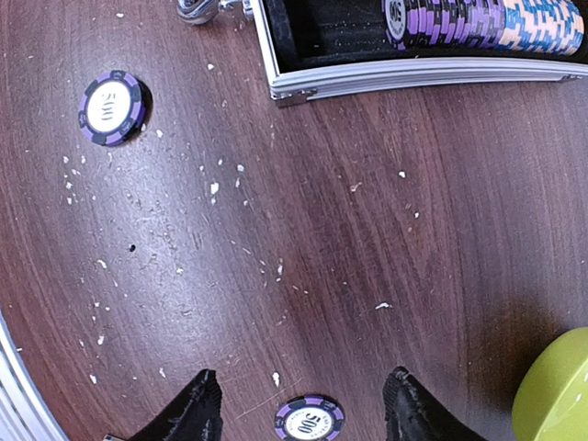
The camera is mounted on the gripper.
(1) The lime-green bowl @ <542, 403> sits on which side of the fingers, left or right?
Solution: Confirmed: right.
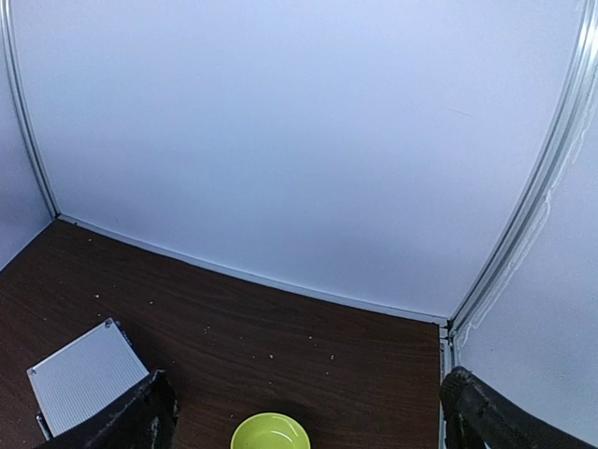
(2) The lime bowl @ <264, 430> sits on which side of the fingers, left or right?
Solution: Confirmed: left.
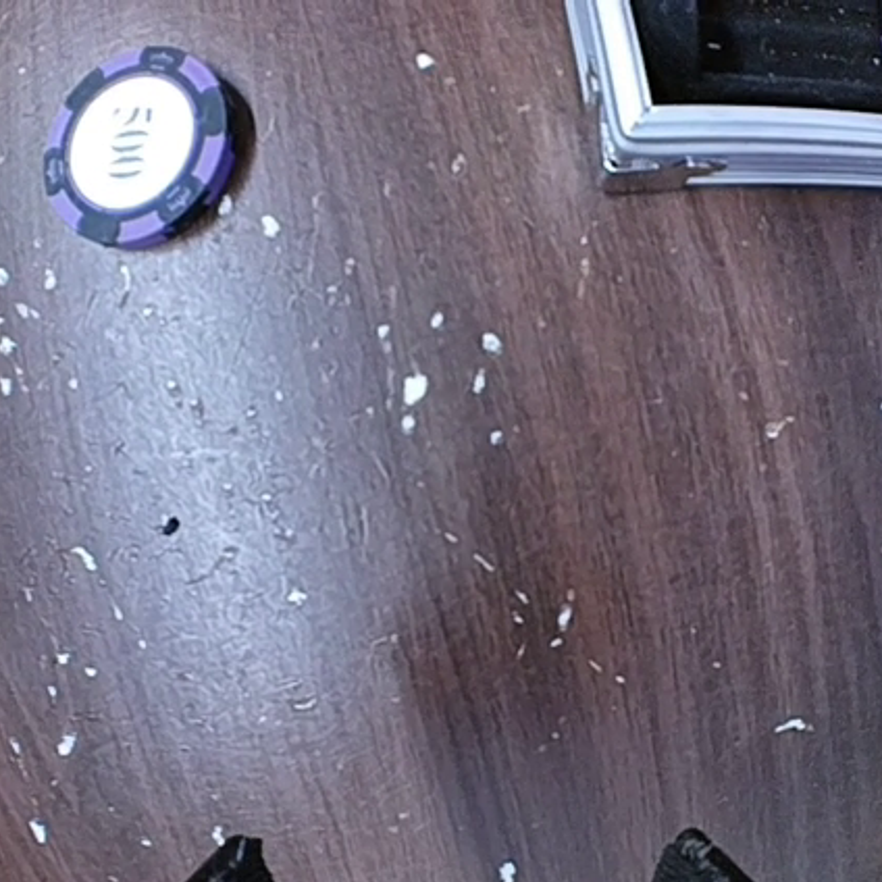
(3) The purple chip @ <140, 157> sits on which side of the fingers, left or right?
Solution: Confirmed: left.
